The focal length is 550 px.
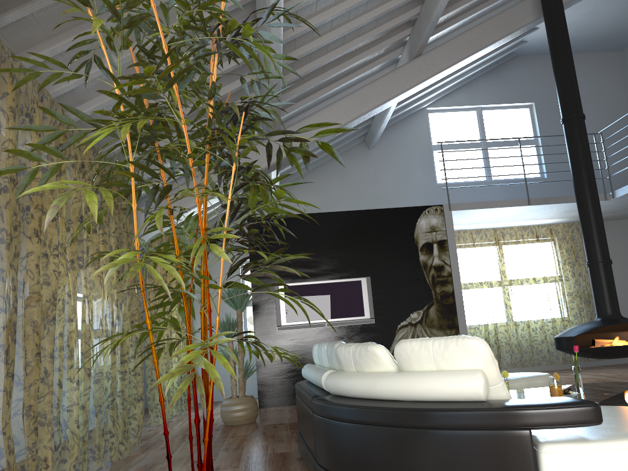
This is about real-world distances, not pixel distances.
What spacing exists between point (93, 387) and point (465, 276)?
9.45 m

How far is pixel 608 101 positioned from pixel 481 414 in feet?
33.4

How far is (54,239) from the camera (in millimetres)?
10642

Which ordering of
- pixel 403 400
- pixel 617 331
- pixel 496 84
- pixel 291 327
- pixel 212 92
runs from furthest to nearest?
pixel 496 84, pixel 291 327, pixel 617 331, pixel 403 400, pixel 212 92

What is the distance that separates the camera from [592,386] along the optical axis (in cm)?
413

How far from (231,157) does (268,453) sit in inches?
114

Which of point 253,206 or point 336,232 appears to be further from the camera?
point 336,232

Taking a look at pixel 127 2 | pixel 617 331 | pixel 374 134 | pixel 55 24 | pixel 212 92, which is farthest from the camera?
pixel 374 134

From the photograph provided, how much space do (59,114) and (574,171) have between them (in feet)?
18.1

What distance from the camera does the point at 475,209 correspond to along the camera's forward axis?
26.4 feet

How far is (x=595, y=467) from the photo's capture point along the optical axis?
77.0 inches

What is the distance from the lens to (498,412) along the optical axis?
6.86ft

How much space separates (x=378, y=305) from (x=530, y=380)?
10.1ft

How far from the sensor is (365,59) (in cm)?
648

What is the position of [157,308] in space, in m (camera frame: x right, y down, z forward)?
(-0.62, 0.29, 2.21)

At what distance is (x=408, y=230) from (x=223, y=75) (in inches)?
151

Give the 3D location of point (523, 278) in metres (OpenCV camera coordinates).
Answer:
(5.39, 1.11, 14.27)

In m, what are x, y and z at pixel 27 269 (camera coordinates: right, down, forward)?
(-5.10, 0.60, 9.88)

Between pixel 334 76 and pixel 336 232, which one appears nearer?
pixel 334 76

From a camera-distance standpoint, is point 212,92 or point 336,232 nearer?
point 212,92

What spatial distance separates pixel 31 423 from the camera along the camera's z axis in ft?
30.9

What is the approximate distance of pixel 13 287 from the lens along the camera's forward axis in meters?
9.24

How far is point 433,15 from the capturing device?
231 inches
